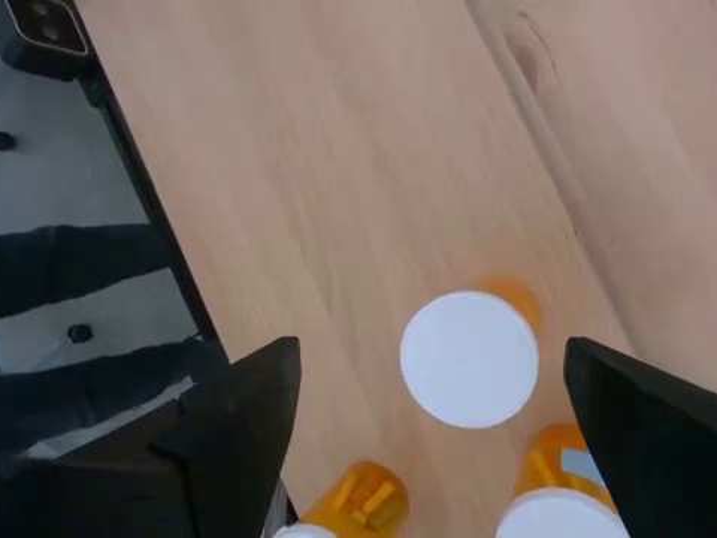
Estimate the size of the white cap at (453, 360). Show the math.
Actual span ≈ 4.4 cm
Edge pixels: (401, 360), (538, 360)
Apparent span = 538 - 401 = 137 px
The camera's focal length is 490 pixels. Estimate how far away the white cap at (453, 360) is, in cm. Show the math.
Distance = focal length × actual span / apparent span = 490 × 4.4 / 137 = 15.7 cm
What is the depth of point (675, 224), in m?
0.227
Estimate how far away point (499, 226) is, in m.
0.214
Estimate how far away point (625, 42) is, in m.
0.225
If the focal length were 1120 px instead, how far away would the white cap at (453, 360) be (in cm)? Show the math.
Distance = focal length × actual span / apparent span = 1120 × 4.4 / 137 = 36.0 cm
